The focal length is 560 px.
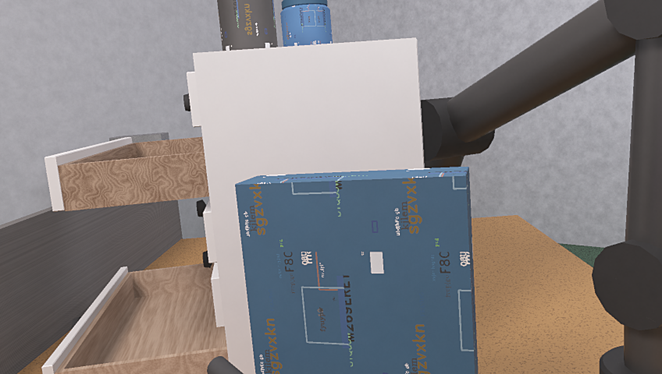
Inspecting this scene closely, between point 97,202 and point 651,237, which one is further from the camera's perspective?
point 97,202

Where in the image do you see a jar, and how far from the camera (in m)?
(305, 22), 0.954 m

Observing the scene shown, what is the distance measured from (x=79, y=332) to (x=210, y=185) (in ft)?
1.03

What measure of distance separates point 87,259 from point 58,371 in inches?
16.77

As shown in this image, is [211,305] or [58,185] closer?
[58,185]

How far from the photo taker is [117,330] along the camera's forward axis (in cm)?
91.2

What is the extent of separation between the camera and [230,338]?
662 millimetres

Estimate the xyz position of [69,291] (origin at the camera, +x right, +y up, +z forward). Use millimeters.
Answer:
(-462, -185, 989)

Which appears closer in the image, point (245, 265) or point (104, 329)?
point (245, 265)

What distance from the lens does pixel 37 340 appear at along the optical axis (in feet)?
2.90

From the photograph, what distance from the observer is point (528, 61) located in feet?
2.24

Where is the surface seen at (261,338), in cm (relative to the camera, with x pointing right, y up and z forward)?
(-6.5, -14.3, 52.7)

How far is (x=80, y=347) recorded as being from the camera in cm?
73.7

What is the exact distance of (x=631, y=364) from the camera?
0.62m

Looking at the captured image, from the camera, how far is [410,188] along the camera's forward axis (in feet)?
1.52

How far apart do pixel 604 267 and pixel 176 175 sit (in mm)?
493

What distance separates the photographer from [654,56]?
55.0cm

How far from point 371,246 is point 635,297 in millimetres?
312
